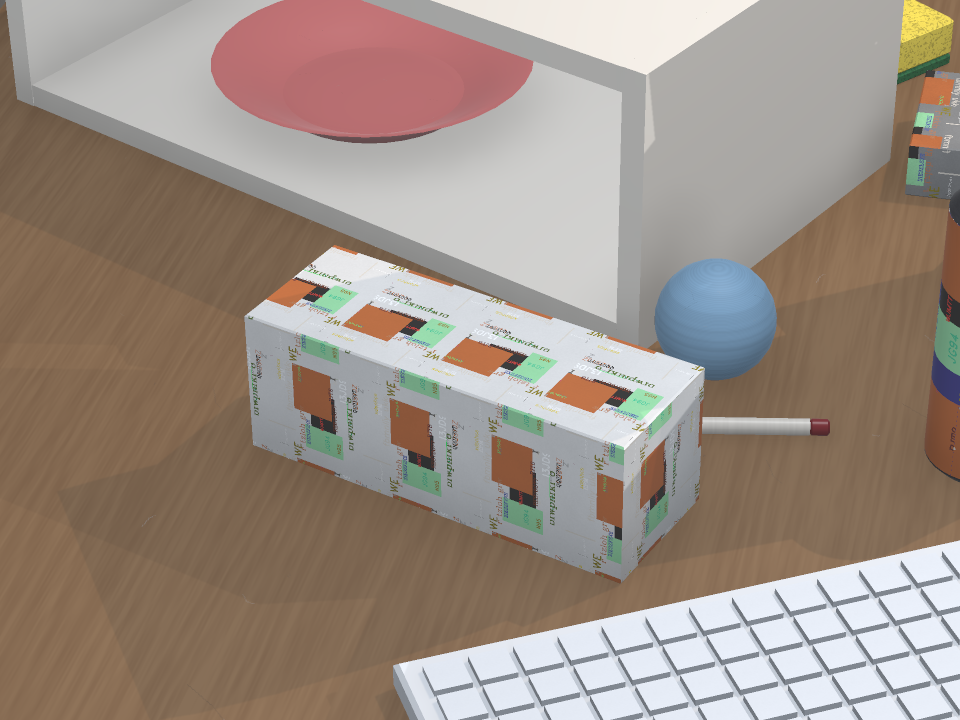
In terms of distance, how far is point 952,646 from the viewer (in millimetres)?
1083

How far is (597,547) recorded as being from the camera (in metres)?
1.140

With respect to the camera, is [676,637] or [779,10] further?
[779,10]

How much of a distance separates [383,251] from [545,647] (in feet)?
1.107

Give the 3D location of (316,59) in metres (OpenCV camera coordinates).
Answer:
(-0.091, -0.167, 1.502)

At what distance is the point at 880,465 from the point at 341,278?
256 millimetres

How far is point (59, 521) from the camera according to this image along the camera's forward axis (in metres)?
1.184

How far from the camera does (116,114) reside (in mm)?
1460

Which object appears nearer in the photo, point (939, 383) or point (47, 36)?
point (939, 383)

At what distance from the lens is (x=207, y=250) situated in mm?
1369

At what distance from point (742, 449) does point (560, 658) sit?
0.186 meters

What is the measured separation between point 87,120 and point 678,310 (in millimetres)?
397

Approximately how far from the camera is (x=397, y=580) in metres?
1.148

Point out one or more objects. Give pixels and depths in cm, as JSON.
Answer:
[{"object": "plate", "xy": [359, 71], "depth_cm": 149.0}, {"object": "ball", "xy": [716, 317], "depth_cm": 123.2}]

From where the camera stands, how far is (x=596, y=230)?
135.7 centimetres

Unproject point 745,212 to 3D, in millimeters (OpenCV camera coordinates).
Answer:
(130, -72, 1325)

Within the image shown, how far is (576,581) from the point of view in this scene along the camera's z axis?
1146 millimetres

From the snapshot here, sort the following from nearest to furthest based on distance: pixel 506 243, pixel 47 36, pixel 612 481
pixel 612 481
pixel 506 243
pixel 47 36
